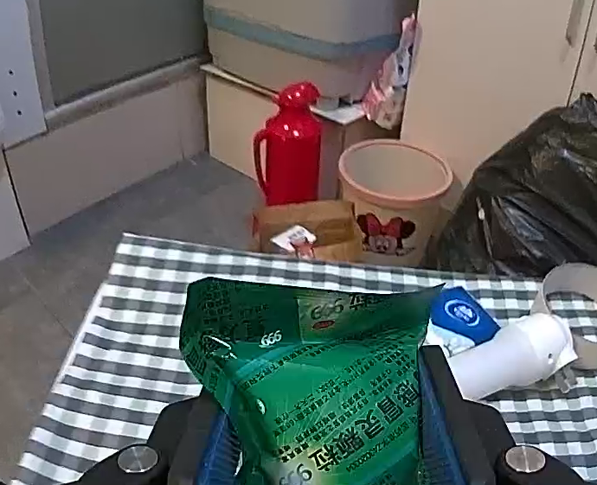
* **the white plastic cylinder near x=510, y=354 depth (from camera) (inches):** 12.2
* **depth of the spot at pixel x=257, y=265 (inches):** 15.9
